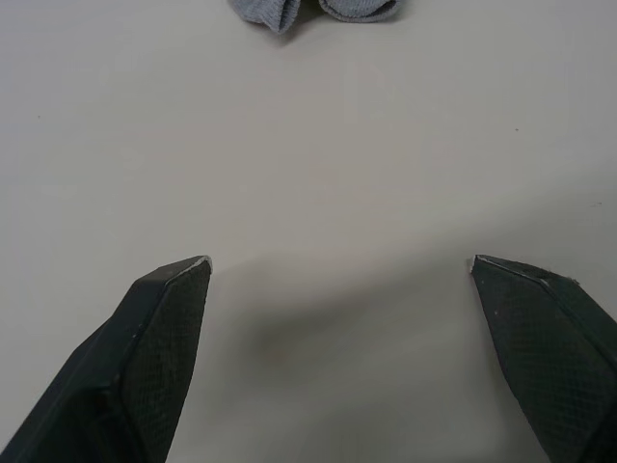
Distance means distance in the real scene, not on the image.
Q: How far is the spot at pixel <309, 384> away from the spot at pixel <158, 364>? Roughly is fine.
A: Somewhere around 0.05 m.
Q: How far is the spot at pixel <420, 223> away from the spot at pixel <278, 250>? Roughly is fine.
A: Somewhere around 0.04 m.
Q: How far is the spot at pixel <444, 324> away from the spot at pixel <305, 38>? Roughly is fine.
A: Somewhere around 0.13 m.
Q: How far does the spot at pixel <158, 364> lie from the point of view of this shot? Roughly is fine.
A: The camera is 0.07 m from the spot at pixel <158, 364>.
